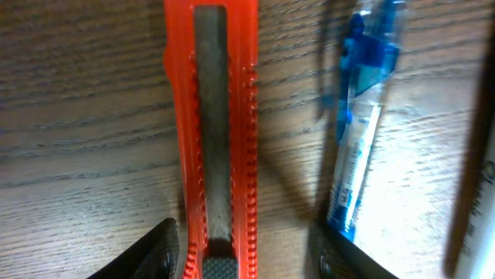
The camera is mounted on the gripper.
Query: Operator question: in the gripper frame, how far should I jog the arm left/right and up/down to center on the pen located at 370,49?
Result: 1.4 inches to the right and 2.5 inches up
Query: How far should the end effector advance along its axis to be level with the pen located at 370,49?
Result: 0.2 inches
